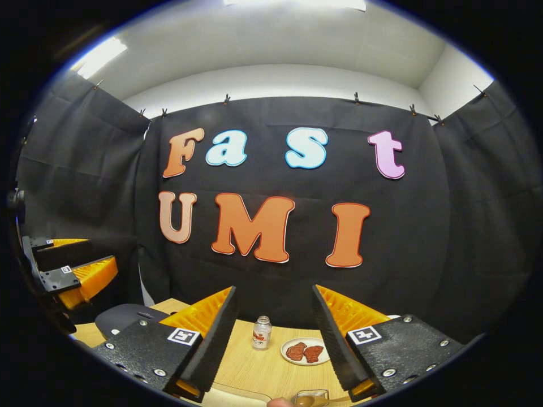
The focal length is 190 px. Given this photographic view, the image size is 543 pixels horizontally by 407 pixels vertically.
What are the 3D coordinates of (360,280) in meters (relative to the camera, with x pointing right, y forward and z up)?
(0.375, 0.634, -0.368)

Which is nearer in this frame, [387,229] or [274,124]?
[387,229]

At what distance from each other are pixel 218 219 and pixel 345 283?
0.65 metres

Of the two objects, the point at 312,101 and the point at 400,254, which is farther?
the point at 312,101

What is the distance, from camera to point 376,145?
0.70 m

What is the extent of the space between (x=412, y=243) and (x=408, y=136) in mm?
604

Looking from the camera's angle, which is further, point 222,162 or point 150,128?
point 150,128

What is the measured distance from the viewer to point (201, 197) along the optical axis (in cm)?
83.1

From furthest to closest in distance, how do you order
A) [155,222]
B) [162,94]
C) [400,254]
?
[162,94] → [155,222] → [400,254]

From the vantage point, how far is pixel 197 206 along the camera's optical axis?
2.723 feet

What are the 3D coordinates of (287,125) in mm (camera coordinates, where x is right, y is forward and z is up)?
(74, 804, 428)

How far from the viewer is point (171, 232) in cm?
83.9

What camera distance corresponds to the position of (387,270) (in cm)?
61.2

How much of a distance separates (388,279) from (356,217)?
1.174ft

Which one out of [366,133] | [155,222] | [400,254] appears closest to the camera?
[400,254]

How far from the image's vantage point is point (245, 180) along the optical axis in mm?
802

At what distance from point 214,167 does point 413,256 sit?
1054 millimetres

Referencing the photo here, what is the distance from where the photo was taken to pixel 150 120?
3.208 ft

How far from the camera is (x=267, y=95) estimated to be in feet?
3.08

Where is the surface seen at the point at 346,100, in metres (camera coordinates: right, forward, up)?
(0.402, 0.772, 0.638)

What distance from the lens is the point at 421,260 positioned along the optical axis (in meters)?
0.57

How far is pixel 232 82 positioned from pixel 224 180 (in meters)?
0.88

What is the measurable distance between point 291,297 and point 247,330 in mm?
264
